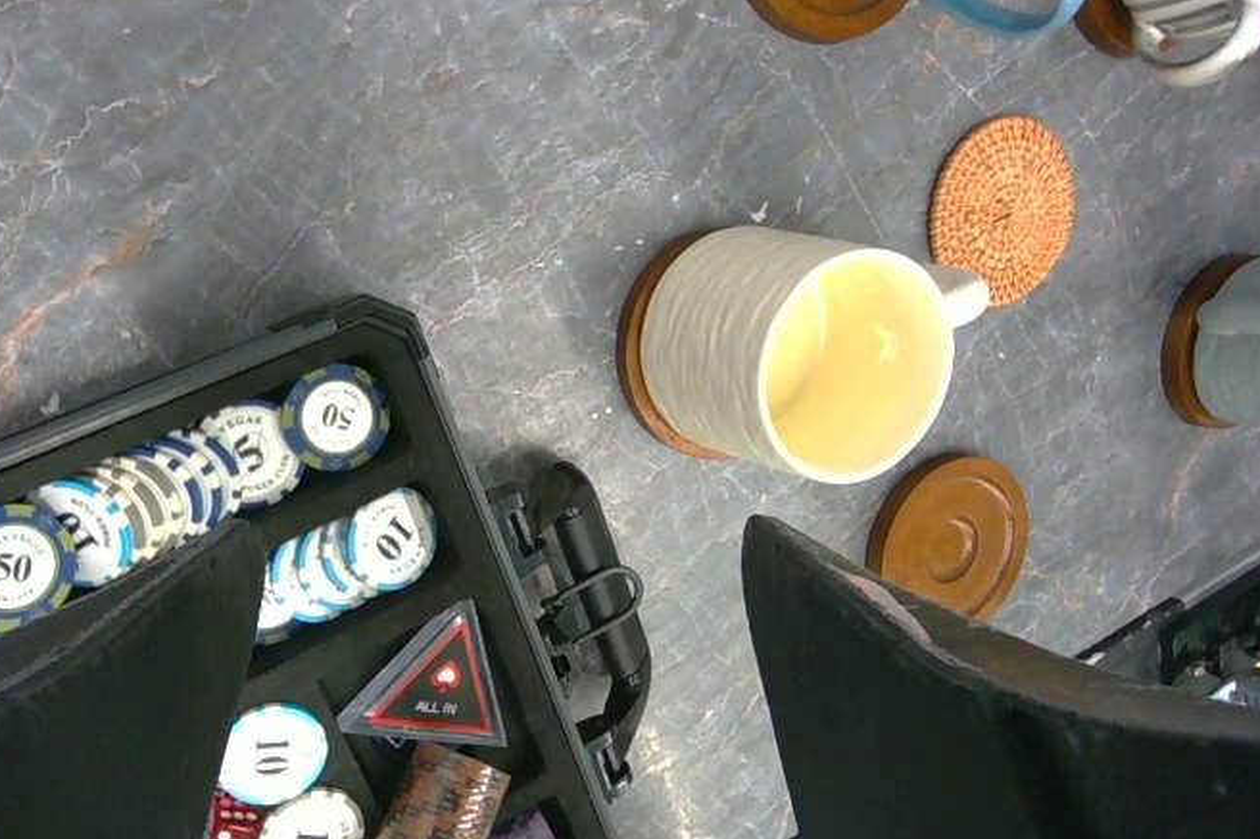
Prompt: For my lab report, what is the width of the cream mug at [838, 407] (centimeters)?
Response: Roughly 8.7 cm.

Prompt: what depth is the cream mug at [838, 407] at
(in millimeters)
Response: Roughly 360 mm.

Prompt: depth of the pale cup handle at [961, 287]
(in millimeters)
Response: Roughly 335 mm.

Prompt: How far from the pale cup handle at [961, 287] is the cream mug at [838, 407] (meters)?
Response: Roughly 0.068 m.

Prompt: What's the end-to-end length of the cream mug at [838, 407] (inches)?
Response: Roughly 4.8 in.

